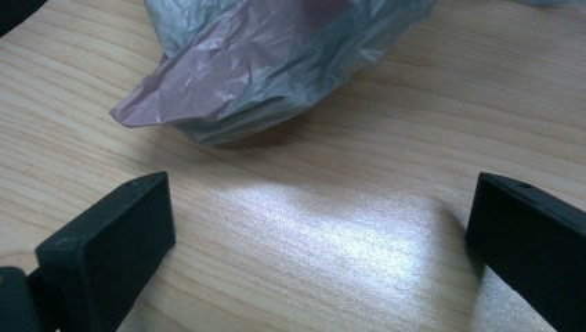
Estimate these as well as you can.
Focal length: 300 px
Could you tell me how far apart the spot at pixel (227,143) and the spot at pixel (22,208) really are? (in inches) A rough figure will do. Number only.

3

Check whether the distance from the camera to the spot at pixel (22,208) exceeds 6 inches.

Nope

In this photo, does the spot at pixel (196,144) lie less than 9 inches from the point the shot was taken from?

Yep

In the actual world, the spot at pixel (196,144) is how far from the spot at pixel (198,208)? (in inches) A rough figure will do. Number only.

1

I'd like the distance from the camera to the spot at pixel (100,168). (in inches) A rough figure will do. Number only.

4

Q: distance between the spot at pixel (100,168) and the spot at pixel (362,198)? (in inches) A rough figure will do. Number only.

4

